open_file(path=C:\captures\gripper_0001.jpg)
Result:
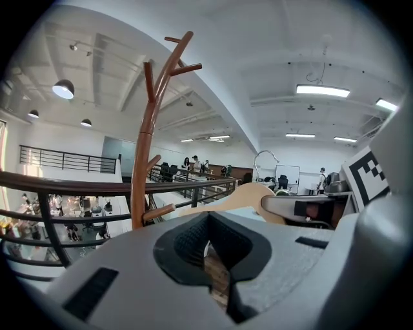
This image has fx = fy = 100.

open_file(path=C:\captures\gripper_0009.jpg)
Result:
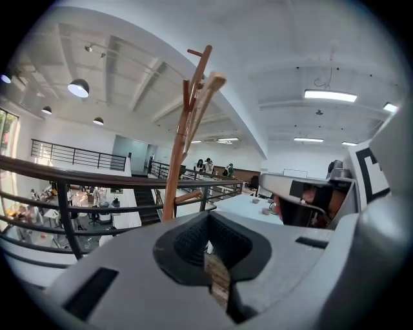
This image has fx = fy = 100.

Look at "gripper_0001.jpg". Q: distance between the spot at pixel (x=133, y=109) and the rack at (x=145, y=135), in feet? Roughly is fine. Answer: approx 19 feet
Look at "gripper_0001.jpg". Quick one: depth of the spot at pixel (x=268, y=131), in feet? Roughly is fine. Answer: The depth is 15 feet.
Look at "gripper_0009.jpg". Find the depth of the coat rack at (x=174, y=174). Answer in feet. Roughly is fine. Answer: About 1 foot.
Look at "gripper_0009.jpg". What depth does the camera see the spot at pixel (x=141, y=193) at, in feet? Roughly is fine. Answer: 14 feet, roughly.
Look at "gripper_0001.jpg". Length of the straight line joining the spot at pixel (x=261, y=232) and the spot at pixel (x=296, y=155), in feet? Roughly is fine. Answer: It comes to 20 feet.
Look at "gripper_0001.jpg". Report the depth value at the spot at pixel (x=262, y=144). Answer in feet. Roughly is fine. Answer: 17 feet or so.
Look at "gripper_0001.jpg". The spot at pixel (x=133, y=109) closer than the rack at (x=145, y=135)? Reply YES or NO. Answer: NO
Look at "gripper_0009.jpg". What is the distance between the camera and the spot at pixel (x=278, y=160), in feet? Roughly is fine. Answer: 15 feet or so.
